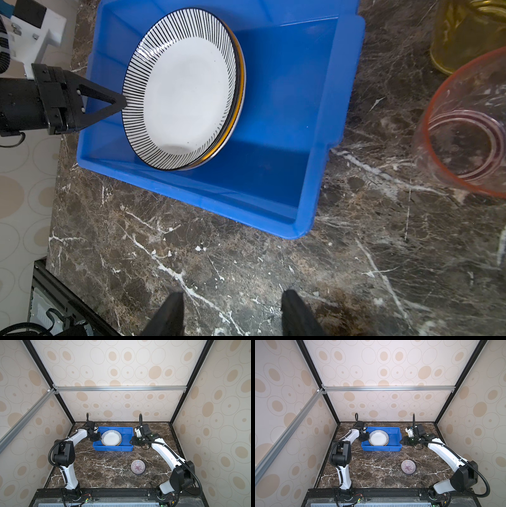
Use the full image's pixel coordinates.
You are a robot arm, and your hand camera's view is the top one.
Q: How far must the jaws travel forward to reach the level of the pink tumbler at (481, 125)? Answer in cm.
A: Approximately 12.7 cm.
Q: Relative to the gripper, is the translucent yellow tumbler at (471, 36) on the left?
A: No.
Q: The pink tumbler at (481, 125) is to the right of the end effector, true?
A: Yes.
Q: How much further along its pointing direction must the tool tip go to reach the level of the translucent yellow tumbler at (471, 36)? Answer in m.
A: Approximately 0.111 m.
